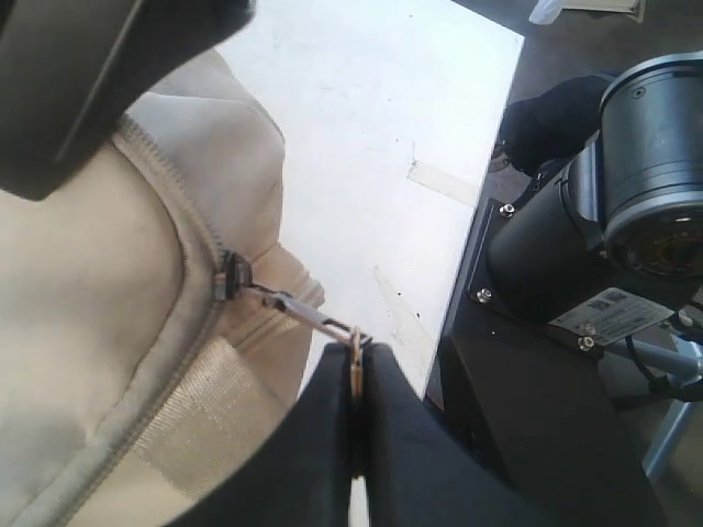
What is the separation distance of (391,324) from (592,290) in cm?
11.2

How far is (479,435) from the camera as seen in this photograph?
0.343 m

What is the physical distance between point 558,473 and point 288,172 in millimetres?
255

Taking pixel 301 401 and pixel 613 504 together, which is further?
pixel 613 504

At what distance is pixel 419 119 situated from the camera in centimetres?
41.3

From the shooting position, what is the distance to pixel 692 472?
1341 millimetres

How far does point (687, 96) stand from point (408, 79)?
0.232 m

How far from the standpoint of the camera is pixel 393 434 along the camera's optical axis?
80 mm

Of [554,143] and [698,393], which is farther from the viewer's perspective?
[554,143]

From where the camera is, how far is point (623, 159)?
0.240 metres

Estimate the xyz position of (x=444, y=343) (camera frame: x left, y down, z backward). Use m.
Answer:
(-0.057, 0.063, -0.325)

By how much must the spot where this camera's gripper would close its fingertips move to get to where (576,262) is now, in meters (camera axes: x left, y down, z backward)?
(-0.113, -0.020, -0.157)

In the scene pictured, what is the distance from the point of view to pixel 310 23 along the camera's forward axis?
0.429 meters

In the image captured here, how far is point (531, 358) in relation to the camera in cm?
33.2

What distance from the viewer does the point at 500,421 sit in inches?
12.94

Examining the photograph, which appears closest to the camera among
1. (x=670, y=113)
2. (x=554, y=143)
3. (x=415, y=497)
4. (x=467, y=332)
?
(x=415, y=497)

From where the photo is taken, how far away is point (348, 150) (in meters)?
0.378

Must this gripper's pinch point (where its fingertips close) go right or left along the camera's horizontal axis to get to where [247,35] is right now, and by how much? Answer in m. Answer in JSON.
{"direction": "left", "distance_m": 0.078}

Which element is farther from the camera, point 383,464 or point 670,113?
point 670,113

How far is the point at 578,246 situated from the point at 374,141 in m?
0.171

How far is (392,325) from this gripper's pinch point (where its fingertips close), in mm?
204

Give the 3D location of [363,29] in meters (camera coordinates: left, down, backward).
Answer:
(-0.010, -0.171, -0.443)

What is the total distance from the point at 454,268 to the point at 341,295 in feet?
0.269

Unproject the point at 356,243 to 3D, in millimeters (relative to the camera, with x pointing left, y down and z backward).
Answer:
(-4, 3, -343)

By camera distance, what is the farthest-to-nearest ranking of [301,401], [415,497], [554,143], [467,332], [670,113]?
[554,143]
[467,332]
[670,113]
[301,401]
[415,497]

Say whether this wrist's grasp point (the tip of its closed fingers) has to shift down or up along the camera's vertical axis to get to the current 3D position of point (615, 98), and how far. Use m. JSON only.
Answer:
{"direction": "up", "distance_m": 0.098}

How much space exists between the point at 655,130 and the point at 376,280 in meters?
0.169
